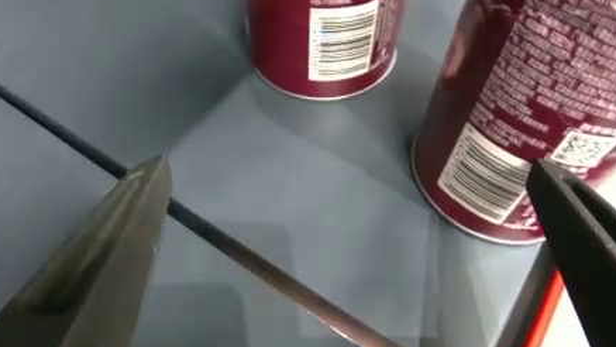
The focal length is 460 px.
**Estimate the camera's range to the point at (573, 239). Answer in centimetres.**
10.2 cm

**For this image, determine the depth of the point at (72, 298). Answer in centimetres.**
8.0 cm

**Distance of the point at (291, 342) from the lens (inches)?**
5.8 in

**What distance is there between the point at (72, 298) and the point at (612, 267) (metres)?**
0.100 m

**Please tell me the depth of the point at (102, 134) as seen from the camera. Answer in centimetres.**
19.8 cm

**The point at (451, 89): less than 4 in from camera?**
No

